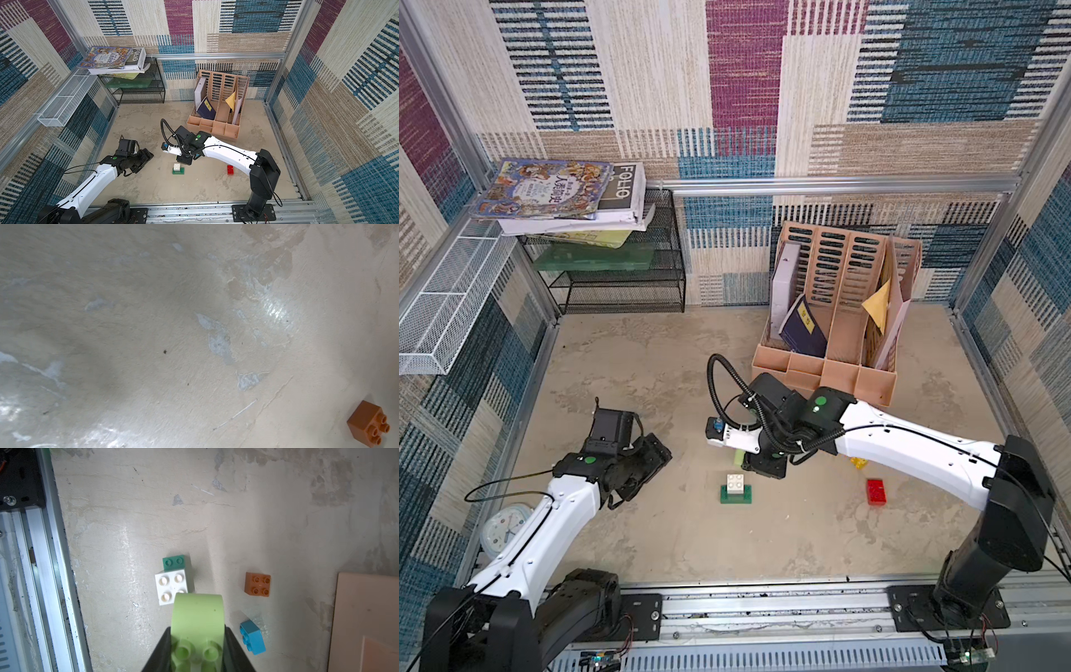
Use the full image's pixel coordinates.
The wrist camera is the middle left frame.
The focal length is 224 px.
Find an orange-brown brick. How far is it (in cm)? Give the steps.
Position in the image: (368, 425)
Endpoints: (358, 440), (380, 407)
Apparent size = √((380 − 358)² + (440 − 407)²) = 40 px
Physical size ≈ 3.9 cm
Distance = focal length × physical size / apparent size = 224 × 3.9 / 40 = 21.8 cm
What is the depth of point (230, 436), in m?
0.164
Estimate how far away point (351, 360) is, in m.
0.215
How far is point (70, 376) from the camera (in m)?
0.110
